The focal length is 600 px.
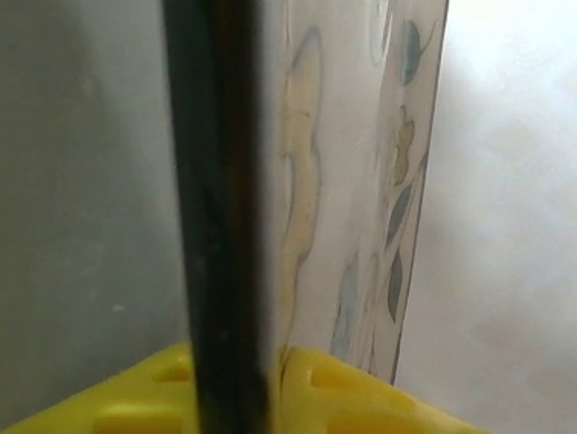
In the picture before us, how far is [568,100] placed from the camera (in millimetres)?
324

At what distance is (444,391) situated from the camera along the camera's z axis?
41.9cm

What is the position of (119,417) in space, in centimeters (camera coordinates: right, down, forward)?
(-2.0, 2.4, 7.1)

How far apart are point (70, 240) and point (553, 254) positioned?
0.980 feet

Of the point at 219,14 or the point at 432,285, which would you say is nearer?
the point at 219,14

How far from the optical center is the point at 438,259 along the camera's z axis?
38.2 centimetres

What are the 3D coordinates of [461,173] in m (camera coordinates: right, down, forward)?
(0.101, -0.026, 0.356)

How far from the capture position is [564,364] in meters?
0.385

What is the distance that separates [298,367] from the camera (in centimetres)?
8.4

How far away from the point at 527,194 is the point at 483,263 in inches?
2.00

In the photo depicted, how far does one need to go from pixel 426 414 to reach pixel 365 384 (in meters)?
0.010

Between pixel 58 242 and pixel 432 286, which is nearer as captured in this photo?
pixel 58 242

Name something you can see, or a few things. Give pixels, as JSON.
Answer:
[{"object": "square plate", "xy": [367, 136]}]

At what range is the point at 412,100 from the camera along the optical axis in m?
0.204

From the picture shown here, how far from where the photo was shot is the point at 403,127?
7.69 inches

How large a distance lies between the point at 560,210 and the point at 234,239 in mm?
338

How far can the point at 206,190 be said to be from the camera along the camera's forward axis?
4.8 cm
